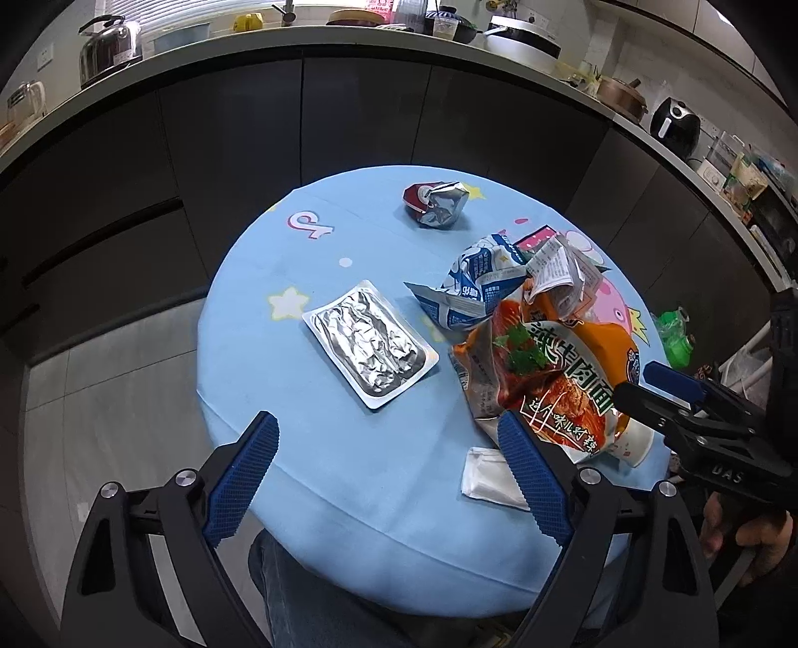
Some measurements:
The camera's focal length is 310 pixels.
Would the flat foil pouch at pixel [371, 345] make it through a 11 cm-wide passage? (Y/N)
Y

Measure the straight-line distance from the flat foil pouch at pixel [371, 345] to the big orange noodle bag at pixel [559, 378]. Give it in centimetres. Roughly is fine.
~14 cm

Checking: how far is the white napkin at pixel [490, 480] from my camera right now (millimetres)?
~189 mm

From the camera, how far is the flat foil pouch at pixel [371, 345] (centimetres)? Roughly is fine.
~24 cm

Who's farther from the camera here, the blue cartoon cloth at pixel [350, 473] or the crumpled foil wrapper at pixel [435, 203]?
The crumpled foil wrapper

